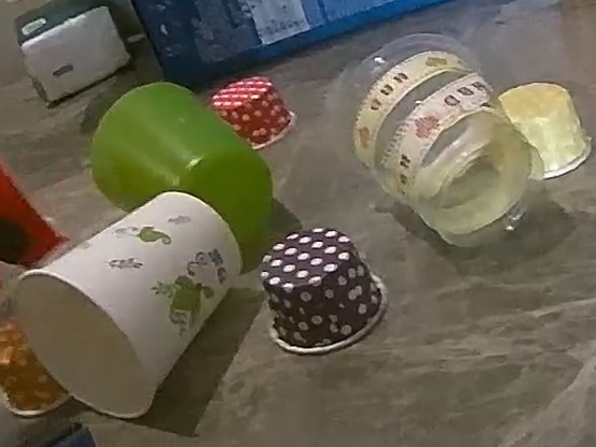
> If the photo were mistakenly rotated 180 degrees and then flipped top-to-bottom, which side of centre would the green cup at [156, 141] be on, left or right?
right
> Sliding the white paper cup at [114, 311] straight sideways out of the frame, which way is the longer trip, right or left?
right
